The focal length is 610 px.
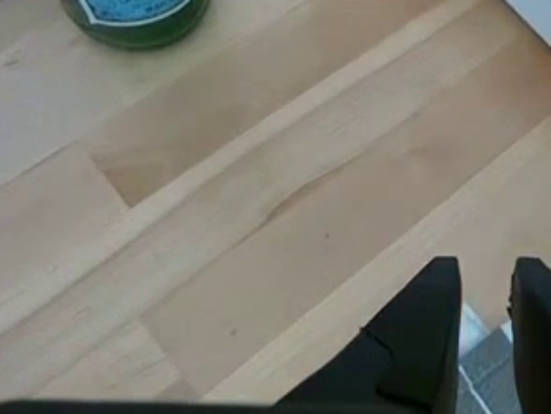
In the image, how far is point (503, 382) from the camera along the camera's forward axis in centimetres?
26.8

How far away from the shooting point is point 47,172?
323mm

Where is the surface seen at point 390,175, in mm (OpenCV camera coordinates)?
(60, -16, 312)

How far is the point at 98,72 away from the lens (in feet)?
1.12

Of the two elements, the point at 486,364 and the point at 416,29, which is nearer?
the point at 486,364

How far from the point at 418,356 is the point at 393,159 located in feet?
0.84

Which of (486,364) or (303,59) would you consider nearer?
(486,364)

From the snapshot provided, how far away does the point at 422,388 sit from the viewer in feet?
0.20

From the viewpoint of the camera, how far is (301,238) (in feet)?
1.00

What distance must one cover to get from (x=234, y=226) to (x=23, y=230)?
0.10m

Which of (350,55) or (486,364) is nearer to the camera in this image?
(486,364)

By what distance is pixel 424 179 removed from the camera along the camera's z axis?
310 millimetres

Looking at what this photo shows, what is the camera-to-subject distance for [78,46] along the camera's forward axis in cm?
34.6

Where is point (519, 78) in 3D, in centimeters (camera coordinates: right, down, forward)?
(13.9, -7.4, 32.7)

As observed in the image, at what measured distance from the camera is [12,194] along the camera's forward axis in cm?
32.0

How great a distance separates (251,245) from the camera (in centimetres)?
30.4

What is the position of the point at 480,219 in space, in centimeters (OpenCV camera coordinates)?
(10.5, 0.7, 30.1)

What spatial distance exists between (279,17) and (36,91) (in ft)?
0.43

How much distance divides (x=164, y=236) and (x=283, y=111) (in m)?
0.09

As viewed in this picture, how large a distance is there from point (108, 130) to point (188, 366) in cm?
12.5
